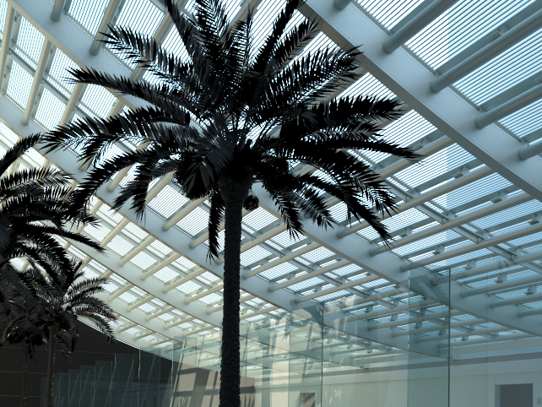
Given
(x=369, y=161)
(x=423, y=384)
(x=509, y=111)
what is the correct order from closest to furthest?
(x=423, y=384) → (x=509, y=111) → (x=369, y=161)

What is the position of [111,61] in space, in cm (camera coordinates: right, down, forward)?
(-334, -290, 1651)

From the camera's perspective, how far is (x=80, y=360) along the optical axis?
1514 inches

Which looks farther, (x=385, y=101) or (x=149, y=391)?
(x=149, y=391)

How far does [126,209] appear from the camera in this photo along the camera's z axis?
22111mm

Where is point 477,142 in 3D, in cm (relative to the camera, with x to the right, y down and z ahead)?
(327, -94, 1208)

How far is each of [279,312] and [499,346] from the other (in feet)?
66.2

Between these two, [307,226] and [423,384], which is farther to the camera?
[307,226]

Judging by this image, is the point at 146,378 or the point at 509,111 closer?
the point at 509,111

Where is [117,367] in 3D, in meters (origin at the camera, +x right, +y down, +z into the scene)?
(-4.26, 4.48, 20.00)

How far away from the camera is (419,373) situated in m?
7.31

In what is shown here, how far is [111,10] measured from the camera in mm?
14732

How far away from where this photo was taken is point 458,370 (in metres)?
7.32

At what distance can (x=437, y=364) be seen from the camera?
7426 mm

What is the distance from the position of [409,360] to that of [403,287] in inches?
53.7

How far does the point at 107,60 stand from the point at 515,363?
480 inches

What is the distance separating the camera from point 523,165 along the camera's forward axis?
1238 centimetres

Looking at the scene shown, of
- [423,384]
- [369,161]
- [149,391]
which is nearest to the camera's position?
[423,384]

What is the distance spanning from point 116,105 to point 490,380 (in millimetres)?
12685

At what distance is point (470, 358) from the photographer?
23.6ft

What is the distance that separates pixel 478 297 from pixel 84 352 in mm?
34331

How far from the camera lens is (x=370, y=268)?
58.9 ft

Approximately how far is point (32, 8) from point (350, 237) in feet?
27.4
